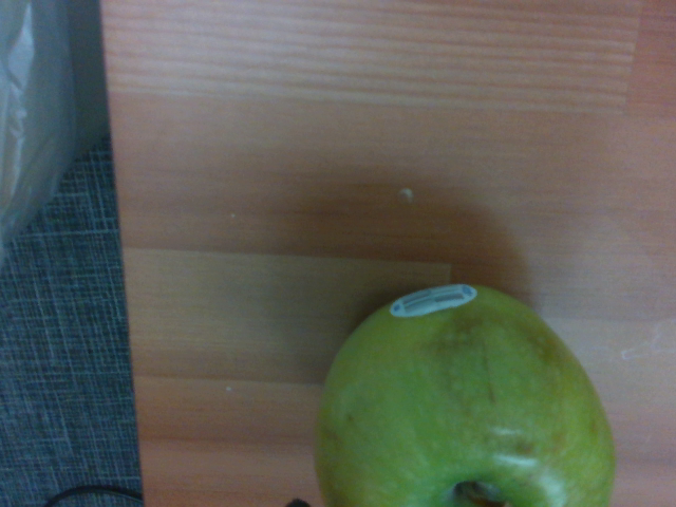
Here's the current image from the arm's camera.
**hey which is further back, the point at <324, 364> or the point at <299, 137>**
The point at <324, 364> is the farther one.

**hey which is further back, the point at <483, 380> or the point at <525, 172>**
The point at <525, 172> is the farther one.

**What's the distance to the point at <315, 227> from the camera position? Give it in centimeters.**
It's roughly 16.2 centimetres from the lens.

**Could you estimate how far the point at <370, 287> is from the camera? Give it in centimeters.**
Roughly 16.8 centimetres from the viewpoint.

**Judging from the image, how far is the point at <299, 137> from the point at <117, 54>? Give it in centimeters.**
Approximately 4.5 centimetres.

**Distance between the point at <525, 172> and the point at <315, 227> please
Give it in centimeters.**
Around 5.3 centimetres, point to point.

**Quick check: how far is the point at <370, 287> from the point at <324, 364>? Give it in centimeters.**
approx 2.7 centimetres

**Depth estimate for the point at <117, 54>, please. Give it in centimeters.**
About 14.7 centimetres from the camera.

